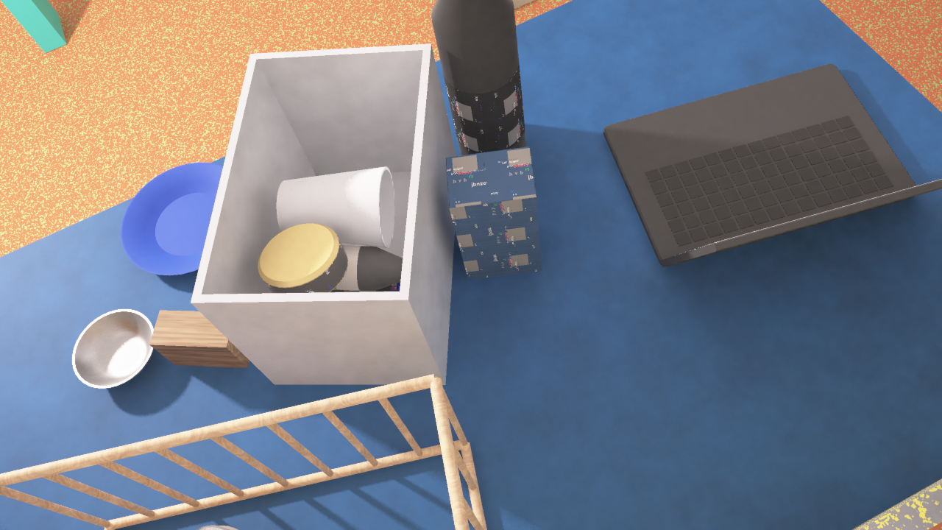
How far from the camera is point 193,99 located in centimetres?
232.1

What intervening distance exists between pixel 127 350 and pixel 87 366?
0.153ft

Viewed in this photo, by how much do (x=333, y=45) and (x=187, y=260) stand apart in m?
1.56

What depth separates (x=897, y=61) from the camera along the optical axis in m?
2.08

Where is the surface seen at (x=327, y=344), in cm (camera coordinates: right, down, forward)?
(-14.3, 7.9, 75.6)

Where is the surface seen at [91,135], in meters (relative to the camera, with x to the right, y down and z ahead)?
(-1.155, -0.395, 2.301)

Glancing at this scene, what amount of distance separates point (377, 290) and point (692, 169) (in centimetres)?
41.6

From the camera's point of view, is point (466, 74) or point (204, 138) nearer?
point (466, 74)

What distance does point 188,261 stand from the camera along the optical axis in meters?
0.96

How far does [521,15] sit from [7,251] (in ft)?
5.39

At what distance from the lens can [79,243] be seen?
3.295ft

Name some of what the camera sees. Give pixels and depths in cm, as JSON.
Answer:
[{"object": "plate", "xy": [171, 219], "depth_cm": 100.0}, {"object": "box", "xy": [494, 212], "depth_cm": 78.2}]

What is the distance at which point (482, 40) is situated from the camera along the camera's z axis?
77.5 cm

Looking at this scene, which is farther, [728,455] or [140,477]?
[728,455]

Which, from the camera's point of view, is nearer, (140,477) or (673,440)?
(140,477)

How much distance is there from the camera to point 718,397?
806 mm

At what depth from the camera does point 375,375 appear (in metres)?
0.83

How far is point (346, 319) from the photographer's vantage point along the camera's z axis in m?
0.70
